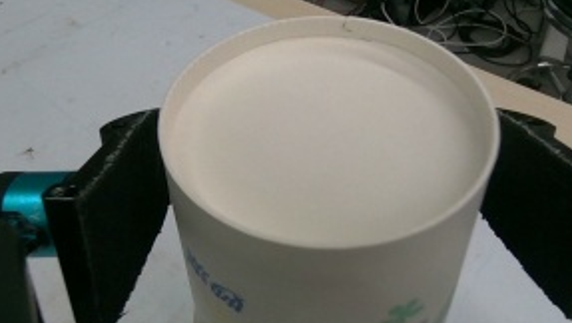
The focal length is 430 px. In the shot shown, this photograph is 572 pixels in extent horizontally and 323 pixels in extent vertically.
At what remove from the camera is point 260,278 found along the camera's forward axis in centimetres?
6.9

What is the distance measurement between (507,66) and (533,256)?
1.573 meters

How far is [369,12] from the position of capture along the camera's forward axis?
1.619m

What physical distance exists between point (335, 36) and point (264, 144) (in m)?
0.036

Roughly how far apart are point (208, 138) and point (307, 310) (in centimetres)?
3.7

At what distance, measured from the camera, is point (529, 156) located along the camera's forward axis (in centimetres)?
8.8

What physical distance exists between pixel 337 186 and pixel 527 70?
145.1cm

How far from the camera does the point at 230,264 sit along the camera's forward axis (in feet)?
0.233

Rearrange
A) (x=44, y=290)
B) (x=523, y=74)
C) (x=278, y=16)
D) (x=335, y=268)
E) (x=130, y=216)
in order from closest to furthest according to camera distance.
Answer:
(x=335, y=268) → (x=130, y=216) → (x=44, y=290) → (x=278, y=16) → (x=523, y=74)

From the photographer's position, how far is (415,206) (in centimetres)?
7.2

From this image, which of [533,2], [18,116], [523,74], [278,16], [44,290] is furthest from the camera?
[533,2]

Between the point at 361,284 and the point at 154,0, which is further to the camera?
the point at 154,0

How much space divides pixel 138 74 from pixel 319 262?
35.0 cm

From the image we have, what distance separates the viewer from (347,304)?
6.9 cm

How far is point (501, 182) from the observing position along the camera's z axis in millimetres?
96

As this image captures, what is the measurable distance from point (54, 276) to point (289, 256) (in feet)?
0.771

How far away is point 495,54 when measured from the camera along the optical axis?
4.928 ft

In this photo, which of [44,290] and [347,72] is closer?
[347,72]

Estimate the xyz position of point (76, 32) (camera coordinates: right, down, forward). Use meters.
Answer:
(-0.204, -0.126, 0.421)

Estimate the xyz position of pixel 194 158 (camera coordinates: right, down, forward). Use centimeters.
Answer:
(-1.7, -0.1, 8.1)

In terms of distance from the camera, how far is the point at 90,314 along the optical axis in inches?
3.01

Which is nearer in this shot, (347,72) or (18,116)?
(347,72)

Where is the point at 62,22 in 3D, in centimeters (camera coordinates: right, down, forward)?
(-22.5, -14.0, 43.5)
